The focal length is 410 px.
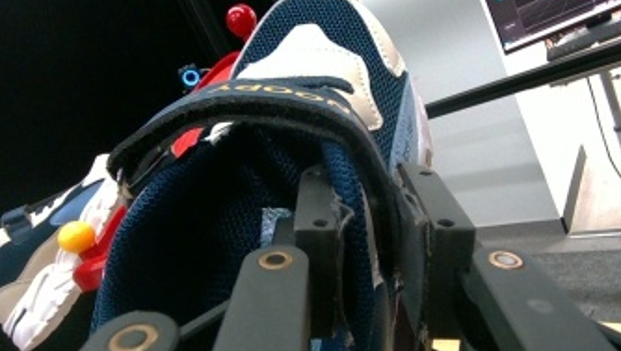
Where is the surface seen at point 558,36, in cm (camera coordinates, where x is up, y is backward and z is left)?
(49.1, -136.4, -87.4)

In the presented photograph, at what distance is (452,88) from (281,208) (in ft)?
5.435

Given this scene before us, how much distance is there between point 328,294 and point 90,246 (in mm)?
385

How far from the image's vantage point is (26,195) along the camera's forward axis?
44.88 inches

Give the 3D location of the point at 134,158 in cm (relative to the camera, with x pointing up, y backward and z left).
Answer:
(0.4, -10.3, 4.4)

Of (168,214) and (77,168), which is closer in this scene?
(168,214)

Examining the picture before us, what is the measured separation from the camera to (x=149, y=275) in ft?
0.365

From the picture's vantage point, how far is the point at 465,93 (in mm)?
1051

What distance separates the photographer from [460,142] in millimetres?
1712

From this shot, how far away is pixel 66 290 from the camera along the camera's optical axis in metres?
0.422

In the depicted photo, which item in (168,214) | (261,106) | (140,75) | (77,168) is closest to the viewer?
(261,106)

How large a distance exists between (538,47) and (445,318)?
162.8 centimetres

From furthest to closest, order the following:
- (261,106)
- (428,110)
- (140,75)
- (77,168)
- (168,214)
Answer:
(140,75), (77,168), (428,110), (168,214), (261,106)

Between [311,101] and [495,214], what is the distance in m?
1.885

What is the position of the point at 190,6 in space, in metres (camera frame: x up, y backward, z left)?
(0.656, -1.580, 0.461)

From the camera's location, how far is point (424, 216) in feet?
0.262

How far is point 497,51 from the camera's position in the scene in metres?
1.479

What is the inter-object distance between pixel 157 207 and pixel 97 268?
0.277 m

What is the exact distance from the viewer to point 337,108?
91 millimetres

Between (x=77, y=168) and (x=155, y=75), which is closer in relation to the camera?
(x=77, y=168)

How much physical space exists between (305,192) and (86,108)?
1.401 metres

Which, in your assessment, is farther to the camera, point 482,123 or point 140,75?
point 482,123

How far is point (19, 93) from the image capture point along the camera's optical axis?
3.862ft
